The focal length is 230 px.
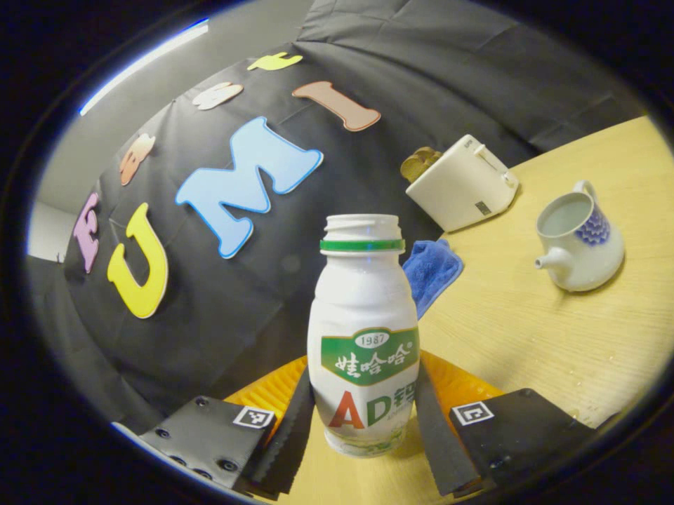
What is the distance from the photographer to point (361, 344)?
0.086 metres

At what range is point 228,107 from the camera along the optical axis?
573mm

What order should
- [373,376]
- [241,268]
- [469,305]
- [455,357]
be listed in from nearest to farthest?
1. [373,376]
2. [455,357]
3. [469,305]
4. [241,268]

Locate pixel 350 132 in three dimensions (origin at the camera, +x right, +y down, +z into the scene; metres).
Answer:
(0.030, -0.405, 0.589)

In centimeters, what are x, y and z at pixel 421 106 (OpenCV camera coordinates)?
(27.3, -58.6, 59.1)

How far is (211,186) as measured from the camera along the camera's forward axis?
0.554 meters

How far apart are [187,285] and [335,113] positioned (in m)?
0.737

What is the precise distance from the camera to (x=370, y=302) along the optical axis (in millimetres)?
90

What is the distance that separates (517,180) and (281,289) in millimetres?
639

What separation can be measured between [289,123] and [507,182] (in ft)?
2.022

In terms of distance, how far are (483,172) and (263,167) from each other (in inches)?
21.23

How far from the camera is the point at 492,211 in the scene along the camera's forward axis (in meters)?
0.376

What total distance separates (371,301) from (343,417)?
0.242ft

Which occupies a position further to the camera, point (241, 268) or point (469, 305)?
point (241, 268)

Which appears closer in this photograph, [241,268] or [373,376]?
[373,376]

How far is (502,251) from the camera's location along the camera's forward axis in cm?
29.2

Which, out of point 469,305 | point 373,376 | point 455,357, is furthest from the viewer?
point 469,305

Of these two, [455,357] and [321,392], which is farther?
[455,357]

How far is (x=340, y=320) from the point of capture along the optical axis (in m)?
0.090

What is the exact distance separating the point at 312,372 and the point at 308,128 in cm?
69.2

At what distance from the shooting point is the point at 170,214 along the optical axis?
1.794ft

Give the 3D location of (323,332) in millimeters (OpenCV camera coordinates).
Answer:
(-7, 40, 94)

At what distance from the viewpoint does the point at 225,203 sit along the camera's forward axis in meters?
0.558
